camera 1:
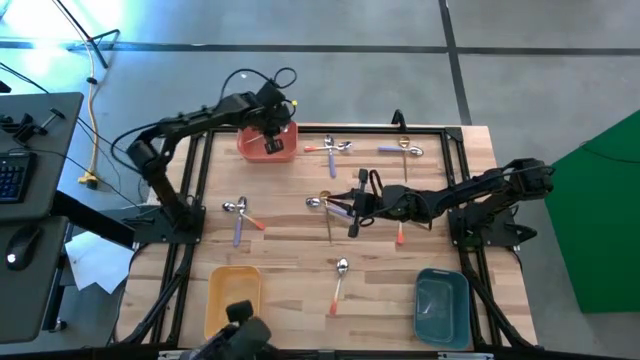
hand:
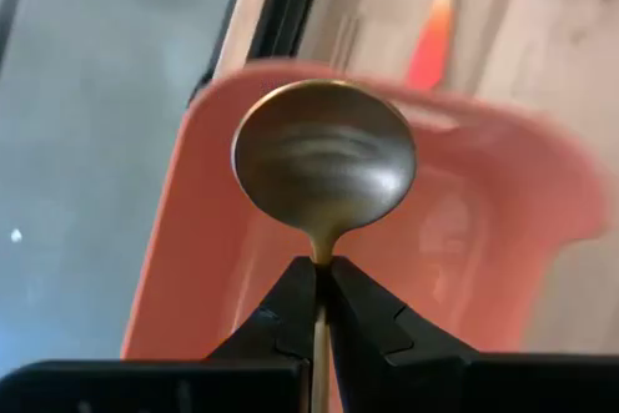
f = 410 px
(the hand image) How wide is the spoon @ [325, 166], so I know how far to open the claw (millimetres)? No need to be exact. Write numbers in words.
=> Thirty-nine millimetres
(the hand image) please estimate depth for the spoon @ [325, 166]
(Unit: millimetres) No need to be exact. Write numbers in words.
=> Ninety-three millimetres
